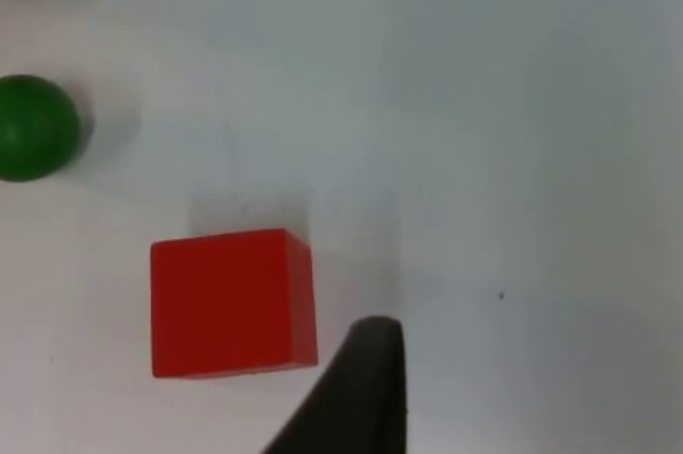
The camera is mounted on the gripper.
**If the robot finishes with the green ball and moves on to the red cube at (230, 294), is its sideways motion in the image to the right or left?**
right

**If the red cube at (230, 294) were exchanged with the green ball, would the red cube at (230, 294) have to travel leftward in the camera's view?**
yes

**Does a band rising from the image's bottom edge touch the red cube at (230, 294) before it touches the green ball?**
yes

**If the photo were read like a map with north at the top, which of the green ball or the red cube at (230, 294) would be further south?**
the red cube

